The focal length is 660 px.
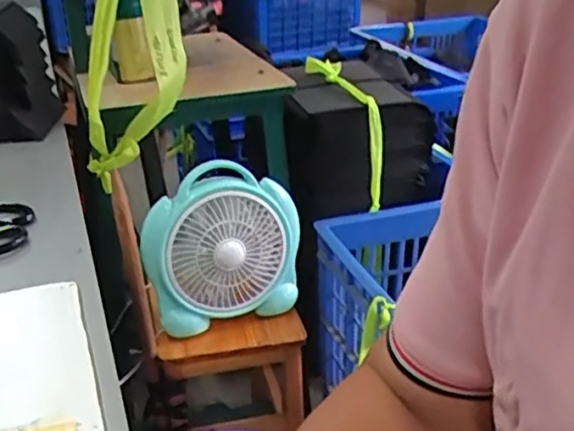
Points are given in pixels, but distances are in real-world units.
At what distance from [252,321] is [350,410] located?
656 millimetres

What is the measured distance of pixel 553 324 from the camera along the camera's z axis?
26.7cm

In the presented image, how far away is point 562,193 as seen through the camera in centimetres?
26.1

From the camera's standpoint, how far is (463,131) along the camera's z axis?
319mm

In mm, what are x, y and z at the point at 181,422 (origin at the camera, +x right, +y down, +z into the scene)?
(-161, 318, 1011)

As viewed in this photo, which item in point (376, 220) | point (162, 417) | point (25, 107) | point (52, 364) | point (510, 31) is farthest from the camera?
point (376, 220)

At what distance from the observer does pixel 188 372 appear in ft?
3.180

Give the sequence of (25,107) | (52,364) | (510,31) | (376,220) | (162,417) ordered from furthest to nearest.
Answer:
(376,220) > (162,417) > (25,107) > (52,364) > (510,31)

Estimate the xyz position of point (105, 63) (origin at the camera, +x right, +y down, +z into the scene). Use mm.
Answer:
(-273, -229, 989)

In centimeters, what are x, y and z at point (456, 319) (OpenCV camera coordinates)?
(8.6, 5.3, 34.1)

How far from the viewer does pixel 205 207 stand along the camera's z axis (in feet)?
3.116

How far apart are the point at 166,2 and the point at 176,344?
0.505 meters

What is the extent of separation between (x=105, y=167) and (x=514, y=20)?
2.727 feet

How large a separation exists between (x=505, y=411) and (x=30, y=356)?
42.1cm

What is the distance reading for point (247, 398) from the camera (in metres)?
1.418

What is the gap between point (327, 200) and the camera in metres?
1.266

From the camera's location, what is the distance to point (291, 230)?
102.1cm

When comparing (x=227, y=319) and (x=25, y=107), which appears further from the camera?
(x=227, y=319)

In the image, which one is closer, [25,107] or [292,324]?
[25,107]

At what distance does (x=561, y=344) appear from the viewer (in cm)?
26.6

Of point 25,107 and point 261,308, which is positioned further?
point 261,308

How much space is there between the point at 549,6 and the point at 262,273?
2.540 feet

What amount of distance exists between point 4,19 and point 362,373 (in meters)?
0.711
